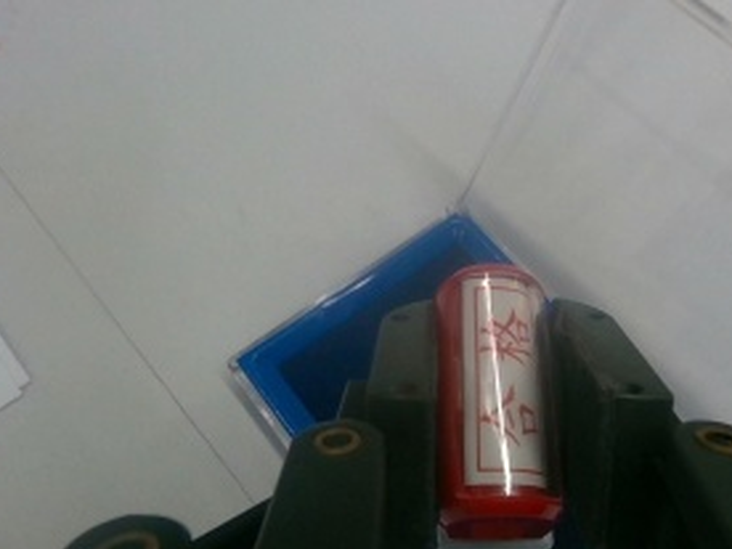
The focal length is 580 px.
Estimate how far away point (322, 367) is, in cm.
16.1
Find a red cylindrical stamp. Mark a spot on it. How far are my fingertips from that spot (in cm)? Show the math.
Where the fingertips would meet: at (487, 351), depth ≈ 11.2 cm
Red cylindrical stamp: at (499, 499), depth ≈ 7.8 cm
Forward = object depth - fingertip depth = 7.8 - 11.2 = -3.4 cm
Right of the fingertips ≈ -0.1 cm
Down from the fingertips ≈ 1.8 cm
Total distance = sqrt(forward^2 + right^2 + down^2) = sqrt((-3.4)^2 + (-0.1)^2 + 1.8^2) = 3.8 cm
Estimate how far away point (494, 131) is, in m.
0.220
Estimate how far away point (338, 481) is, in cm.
6.2
